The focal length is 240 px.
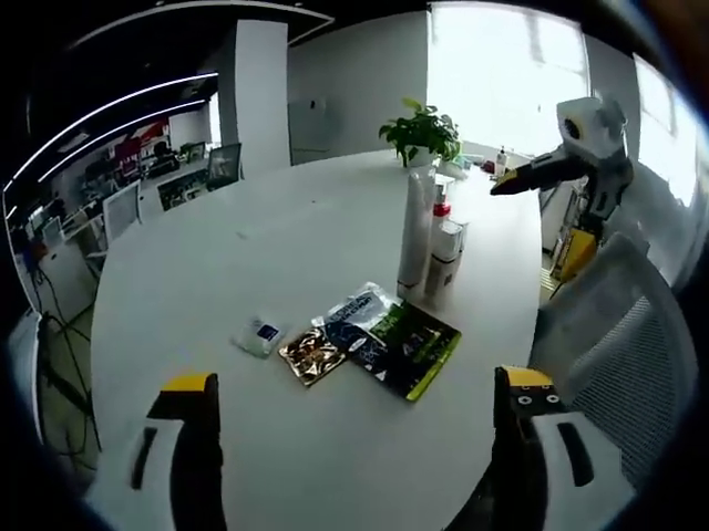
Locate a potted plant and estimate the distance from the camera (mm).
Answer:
[422,135], 912 mm

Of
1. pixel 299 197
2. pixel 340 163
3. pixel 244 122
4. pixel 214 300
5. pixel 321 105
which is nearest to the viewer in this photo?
pixel 214 300

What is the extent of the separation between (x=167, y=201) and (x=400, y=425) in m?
3.006

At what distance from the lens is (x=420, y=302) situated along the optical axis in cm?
32.3

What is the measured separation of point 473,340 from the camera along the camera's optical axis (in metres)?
0.264

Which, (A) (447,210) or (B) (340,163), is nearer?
(A) (447,210)

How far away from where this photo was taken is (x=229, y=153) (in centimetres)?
173.9

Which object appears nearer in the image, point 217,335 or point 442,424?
point 442,424

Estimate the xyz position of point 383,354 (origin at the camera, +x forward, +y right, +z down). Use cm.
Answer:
(25.3, 2.9, 10.1)

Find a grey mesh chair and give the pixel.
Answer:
(620, 354)

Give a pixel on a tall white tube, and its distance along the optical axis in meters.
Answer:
(417, 235), 0.262 meters

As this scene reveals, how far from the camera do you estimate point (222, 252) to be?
1.442 ft

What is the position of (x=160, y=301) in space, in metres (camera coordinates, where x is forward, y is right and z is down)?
(0.311, -0.365, 0.066)

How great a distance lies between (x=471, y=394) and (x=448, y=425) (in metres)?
0.046

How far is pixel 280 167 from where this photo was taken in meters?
2.848

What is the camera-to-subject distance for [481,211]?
0.627m

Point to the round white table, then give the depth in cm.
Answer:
(222, 277), 37.4 cm

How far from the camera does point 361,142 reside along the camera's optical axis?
108.06 inches

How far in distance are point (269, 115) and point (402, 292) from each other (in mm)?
3017

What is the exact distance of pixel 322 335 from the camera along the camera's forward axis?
276mm

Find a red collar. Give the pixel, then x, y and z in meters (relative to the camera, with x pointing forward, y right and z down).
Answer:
(441, 209), at (0.288, 0.109, -0.074)

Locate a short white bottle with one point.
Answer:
(448, 257)

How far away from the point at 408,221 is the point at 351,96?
3.091 metres
